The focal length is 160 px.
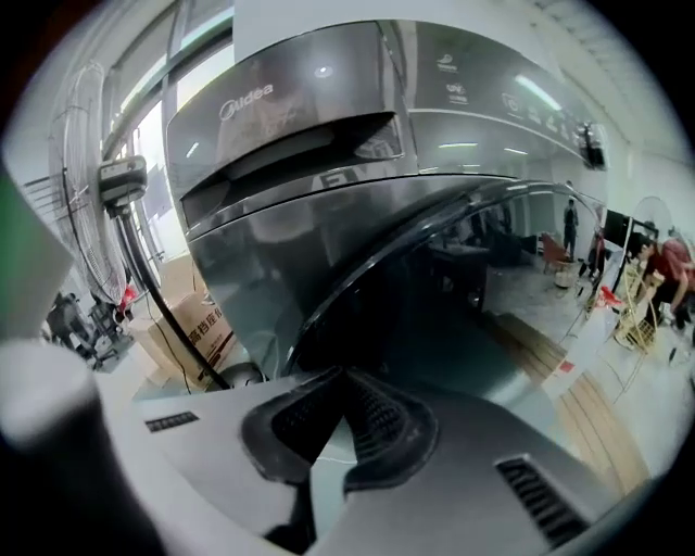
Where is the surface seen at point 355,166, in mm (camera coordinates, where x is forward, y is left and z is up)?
(79, -5, 64)

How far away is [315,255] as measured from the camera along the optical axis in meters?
0.106

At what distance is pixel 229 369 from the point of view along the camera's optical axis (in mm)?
782

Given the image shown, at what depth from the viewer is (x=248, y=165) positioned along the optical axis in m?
0.083

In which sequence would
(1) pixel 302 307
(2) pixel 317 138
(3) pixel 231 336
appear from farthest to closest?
1. (3) pixel 231 336
2. (1) pixel 302 307
3. (2) pixel 317 138

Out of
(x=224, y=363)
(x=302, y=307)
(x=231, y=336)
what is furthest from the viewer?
(x=231, y=336)

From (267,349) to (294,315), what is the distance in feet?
0.220

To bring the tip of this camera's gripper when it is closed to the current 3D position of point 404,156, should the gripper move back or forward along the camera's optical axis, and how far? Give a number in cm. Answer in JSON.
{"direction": "back", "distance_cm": 3.2}

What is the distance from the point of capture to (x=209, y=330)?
845mm

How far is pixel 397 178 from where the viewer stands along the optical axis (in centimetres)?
8.0

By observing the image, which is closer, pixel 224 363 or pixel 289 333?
pixel 289 333

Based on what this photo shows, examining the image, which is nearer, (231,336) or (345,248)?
(345,248)

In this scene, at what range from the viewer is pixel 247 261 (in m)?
0.112

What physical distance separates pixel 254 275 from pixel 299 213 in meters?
0.061

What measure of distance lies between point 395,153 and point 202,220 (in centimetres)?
14.4

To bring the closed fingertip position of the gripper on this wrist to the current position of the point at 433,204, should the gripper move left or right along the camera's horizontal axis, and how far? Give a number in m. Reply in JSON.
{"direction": "right", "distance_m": 0.066}

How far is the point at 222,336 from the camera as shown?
3.090 feet

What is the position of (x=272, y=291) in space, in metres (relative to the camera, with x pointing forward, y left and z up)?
(0.123, 0.059, -0.007)

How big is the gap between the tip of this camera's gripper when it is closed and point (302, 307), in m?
0.049

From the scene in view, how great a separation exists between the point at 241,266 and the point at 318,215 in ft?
0.244

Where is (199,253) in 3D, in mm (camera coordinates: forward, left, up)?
(113, 129, 26)

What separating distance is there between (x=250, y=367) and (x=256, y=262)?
0.968 meters

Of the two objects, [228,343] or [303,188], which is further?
[228,343]

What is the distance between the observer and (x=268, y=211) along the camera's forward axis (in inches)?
3.69

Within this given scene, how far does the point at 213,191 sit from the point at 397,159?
0.418 feet

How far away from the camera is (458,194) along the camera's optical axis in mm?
93

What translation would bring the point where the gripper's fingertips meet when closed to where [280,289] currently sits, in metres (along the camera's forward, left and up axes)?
(0.015, 0.044, 0.048)
